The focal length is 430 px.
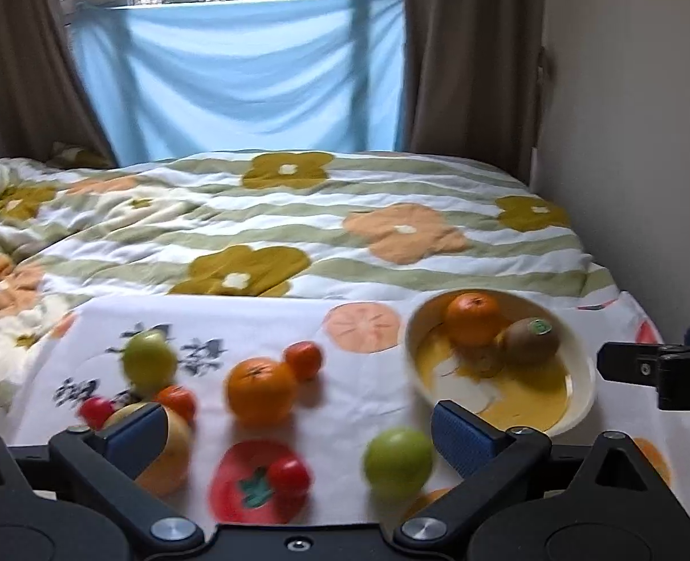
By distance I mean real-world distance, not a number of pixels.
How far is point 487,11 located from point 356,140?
2.484 ft

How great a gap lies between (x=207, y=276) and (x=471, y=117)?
1162mm

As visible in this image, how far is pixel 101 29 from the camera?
4.175 feet

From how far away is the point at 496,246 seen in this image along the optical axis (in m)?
0.964

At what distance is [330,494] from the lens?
11.47 inches

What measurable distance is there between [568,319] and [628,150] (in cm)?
80.0

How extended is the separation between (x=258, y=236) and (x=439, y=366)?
0.655m

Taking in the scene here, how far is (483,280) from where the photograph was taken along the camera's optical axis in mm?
850

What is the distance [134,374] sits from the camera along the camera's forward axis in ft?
1.113

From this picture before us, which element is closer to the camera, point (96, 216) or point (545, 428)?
point (545, 428)

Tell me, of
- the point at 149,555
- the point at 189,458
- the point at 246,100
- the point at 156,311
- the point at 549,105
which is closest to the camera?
the point at 149,555

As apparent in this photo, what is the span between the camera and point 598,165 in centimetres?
108.7

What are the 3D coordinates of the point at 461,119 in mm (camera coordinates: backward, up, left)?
(-1471, 600, -441)

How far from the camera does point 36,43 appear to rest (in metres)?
1.128

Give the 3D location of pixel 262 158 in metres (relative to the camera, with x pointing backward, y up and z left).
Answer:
(-1.322, 0.396, 0.260)

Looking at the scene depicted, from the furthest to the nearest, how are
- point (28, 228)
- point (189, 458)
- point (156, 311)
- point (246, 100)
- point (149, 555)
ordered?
point (246, 100) > point (28, 228) > point (156, 311) > point (189, 458) > point (149, 555)

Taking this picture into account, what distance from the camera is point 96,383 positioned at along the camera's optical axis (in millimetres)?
360

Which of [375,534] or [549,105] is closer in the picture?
[375,534]

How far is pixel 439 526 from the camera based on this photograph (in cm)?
6.1

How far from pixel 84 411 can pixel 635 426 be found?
1.731 feet

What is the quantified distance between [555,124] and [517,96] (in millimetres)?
195

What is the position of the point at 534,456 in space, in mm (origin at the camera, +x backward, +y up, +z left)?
(-84, -39, -44)

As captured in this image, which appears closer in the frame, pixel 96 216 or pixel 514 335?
pixel 514 335
